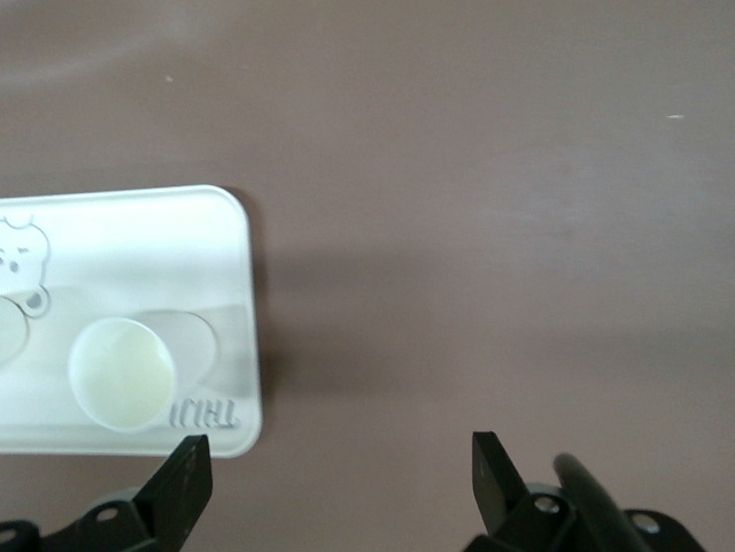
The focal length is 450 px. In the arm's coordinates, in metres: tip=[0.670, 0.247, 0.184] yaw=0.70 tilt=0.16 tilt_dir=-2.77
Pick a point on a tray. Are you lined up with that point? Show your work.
Tray: at (172, 229)
Where the gripper would land: (390, 338)
Offset right in the image ≈ -0.176 m
Offset up in the image ≈ 0.087 m
Image right, in the arm's axes = (cos(yaw), sin(yaw)) = (cos(0.70), sin(0.70)) = (0.765, 0.644)
Image up, in the arm's axes = (-sin(yaw), cos(yaw)) = (-0.644, 0.765)
Move = offset right × image right + offset up × image up = -0.176 × (0.765, 0.644) + 0.087 × (-0.644, 0.765) = (-0.191, -0.047) m
Target = tip + move = (0.670, 0.247) + (-0.191, -0.047) = (0.479, 0.200) m
Length of the move = √((-0.191)² + (-0.047)²) = 0.197 m
Lined up (within 0.02 m)? 0.197 ≥ 0.02, so no
